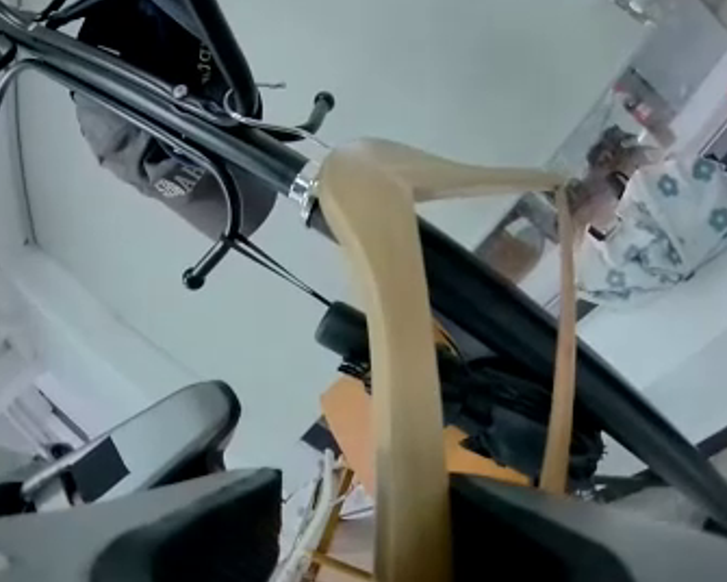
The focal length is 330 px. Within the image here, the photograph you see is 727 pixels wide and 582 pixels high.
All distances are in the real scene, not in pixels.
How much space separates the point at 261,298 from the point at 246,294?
0.057 metres

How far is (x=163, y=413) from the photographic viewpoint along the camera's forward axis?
12.2cm

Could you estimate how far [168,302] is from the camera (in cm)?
117.8

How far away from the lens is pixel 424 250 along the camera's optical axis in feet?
0.706

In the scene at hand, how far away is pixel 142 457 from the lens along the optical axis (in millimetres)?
108

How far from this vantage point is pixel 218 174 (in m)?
0.238

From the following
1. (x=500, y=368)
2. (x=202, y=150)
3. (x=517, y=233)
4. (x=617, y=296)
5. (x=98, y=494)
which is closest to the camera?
(x=98, y=494)

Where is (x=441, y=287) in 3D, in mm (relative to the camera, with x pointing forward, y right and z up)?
(219, 53, 2)

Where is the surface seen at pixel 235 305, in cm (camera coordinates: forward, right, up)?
(104.3, -42.5, -4.4)

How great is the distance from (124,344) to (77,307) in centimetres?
34.0

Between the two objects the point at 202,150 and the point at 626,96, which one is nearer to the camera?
the point at 202,150

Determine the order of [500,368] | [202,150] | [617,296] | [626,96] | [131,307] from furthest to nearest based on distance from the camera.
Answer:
[131,307], [626,96], [617,296], [500,368], [202,150]

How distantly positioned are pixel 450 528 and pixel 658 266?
0.667 metres

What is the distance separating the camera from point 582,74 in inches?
17.72

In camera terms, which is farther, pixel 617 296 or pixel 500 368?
pixel 617 296

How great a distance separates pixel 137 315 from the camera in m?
1.322

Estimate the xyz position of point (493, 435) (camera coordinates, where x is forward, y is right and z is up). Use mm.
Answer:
(242, 106, -116)

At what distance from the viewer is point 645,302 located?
0.577 m

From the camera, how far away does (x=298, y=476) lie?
1312 millimetres

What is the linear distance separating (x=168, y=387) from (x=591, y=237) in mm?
1611

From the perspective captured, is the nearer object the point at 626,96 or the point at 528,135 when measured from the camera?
the point at 528,135

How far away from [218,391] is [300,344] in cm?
91.5

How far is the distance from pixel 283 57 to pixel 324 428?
1.484 meters
